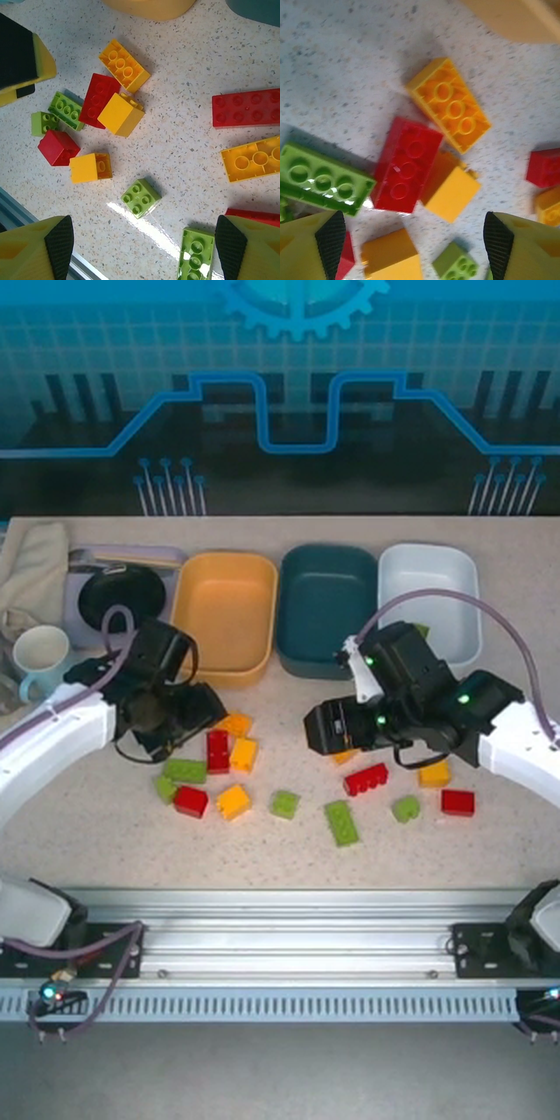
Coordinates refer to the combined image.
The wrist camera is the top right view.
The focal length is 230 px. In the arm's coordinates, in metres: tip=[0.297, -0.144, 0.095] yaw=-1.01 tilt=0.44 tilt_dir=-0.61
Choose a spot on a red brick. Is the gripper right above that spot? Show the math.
Red brick: pixel (406, 164)
Where the gripper would land: (369, 155)
Error right in the image ~ 0.021 m
Error up in the image ~ -0.002 m
Image right, in the arm's axes = (cos(yaw), sin(yaw)) = (cos(-1.01), sin(-1.01)) = (0.532, -0.847)
Image up, in the arm's axes = (-sin(yaw), cos(yaw)) = (0.847, 0.532)
Move = error right * image right + error up * image up = 0.021 * (0.532, -0.847) + (-0.002) * (0.847, 0.532) = (0.009, -0.019) m
New position = tip + move = (0.297, -0.144) + (0.009, -0.019) = (0.306, -0.163) m
Distance to move = sqrt(0.009**2 + (-0.019)**2) = 0.021 m
Lined up (within 0.02 m)? 0.021 >= 0.02, so no
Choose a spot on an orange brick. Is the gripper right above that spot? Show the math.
Orange brick: pixel (391, 253)
Where the gripper would land: (369, 155)
Error right in the image ~ 0.007 m
Error up in the image ~ -0.075 m
Image right, in the arm's axes = (cos(yaw), sin(yaw)) = (cos(-1.01), sin(-1.01)) = (0.532, -0.847)
Image up, in the arm's axes = (-sin(yaw), cos(yaw)) = (0.847, 0.532)
Move = error right * image right + error up * image up = 0.007 * (0.532, -0.847) + (-0.075) * (0.847, 0.532) = (-0.060, -0.046) m
New position = tip + move = (0.297, -0.144) + (-0.060, -0.046) = (0.237, -0.190) m
Distance to move = sqrt((-0.060)**2 + (-0.046)**2) = 0.076 m
Lined up (within 0.02 m)? 0.076 >= 0.02, so no
